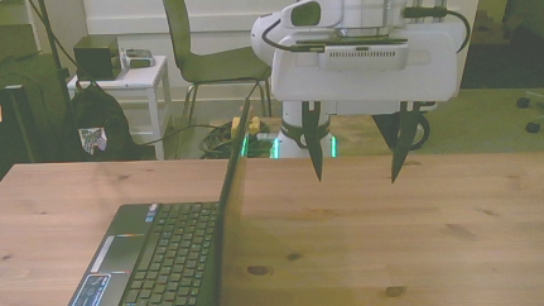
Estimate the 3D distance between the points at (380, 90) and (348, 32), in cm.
7.2
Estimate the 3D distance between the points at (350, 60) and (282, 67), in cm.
7.4
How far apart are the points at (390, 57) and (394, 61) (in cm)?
0.6
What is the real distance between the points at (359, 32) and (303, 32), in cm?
5.8
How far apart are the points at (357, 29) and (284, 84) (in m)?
0.10
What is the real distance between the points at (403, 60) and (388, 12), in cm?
5.8
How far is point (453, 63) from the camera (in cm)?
51.4
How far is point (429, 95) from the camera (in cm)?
53.1
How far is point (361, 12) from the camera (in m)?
0.49
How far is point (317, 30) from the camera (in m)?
0.52
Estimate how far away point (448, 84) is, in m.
0.52
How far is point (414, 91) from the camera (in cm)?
53.2
